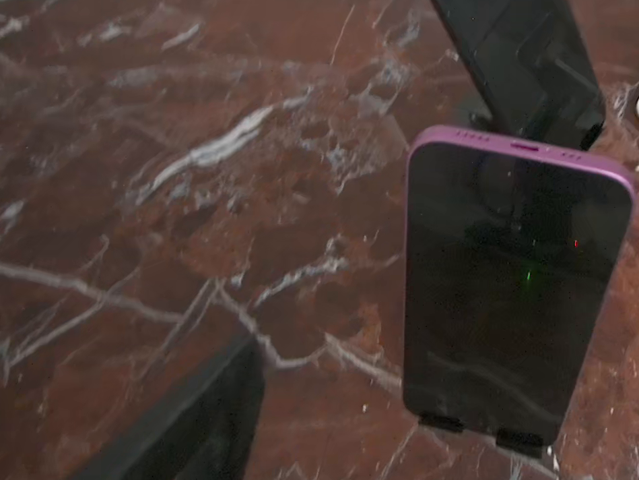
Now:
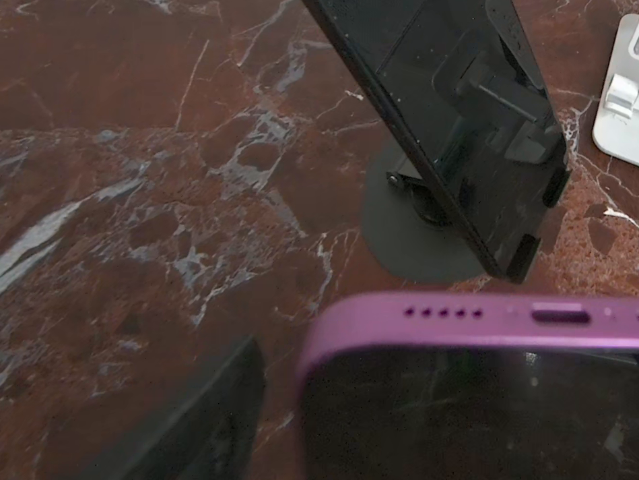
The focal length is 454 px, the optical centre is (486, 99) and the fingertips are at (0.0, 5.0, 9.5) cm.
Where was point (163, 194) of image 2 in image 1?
[321, 108]
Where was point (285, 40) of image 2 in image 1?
[406, 9]
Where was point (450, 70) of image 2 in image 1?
[533, 44]
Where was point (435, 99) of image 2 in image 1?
[519, 67]
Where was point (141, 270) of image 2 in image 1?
[307, 154]
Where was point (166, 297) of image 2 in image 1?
[321, 173]
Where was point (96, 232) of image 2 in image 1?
[281, 127]
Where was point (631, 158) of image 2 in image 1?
out of view
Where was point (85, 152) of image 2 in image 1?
[276, 75]
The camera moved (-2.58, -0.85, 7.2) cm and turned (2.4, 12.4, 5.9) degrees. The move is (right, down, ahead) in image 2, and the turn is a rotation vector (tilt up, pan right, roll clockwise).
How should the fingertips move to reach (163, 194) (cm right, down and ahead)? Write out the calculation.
Same point in image 1: (321, 108)
Lens distortion: small, but non-square pixels can throw off triangulation
Estimated depth ~ 22.5 cm
Right of the camera ~ -16.1 cm
Down from the camera ~ 4.4 cm
Offset = (right, down, depth) - fingertips = (-16.1, 4.4, 22.5) - (0.0, 5.0, 9.5) = (-16.1, -0.6, 13.0) cm
Would closing now pinch that exact spot? no
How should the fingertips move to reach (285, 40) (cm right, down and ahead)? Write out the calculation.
Same point in image 1: (406, 9)
Lens distortion: small
With the camera's turn undone = (406, 9) rotated by (-2.4, -12.4, -5.9) degrees = (291, 38)
Parallax in x = 291 - 285 = 6 px, too small to triangulate
Estimated depth ~ 28.3 cm
Right of the camera ~ -12.5 cm
Down from the camera ~ -3.5 cm
Offset = (right, down, depth) - fingertips = (-12.5, -3.5, 28.3) - (0.0, 5.0, 9.5) = (-12.5, -8.5, 18.8) cm
Would closing now pinch that exact spot? no
